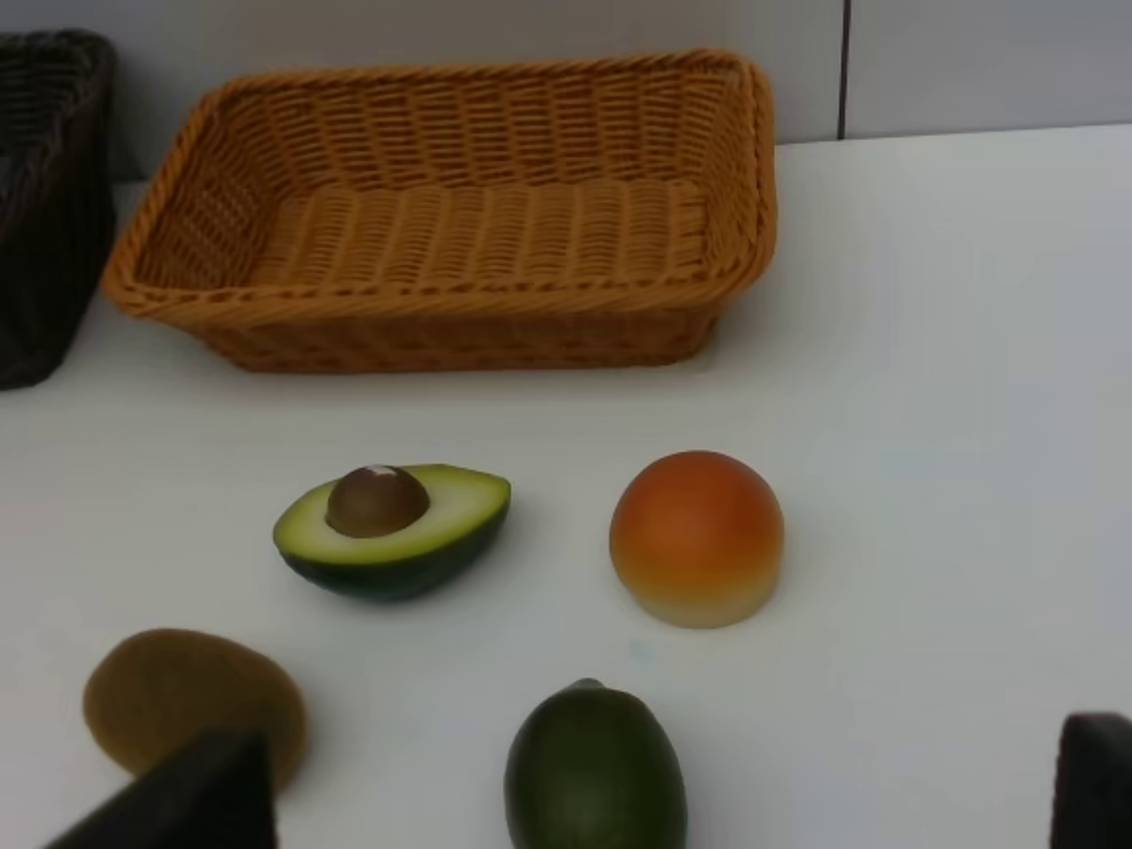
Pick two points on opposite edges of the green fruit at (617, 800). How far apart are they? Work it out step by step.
True size ≈ 5.4 cm
Edge pixels: (505, 808), (683, 796)
Size in pixels = √((683 − 505)² + (808 − 796)²) = 178 px
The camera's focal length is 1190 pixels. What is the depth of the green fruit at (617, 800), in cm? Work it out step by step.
Distance from the camera = focal length × true size ÷ size in pixels = 1190 × 5.4 ÷ 178 = 36.1 cm
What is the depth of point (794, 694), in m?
0.437
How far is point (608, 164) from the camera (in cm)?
66.6
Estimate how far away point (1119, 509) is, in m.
0.487
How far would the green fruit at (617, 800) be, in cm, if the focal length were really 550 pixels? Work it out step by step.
Distance from the camera = focal length × true size ÷ size in pixels = 550 × 5.4 ÷ 178 = 16.7 cm
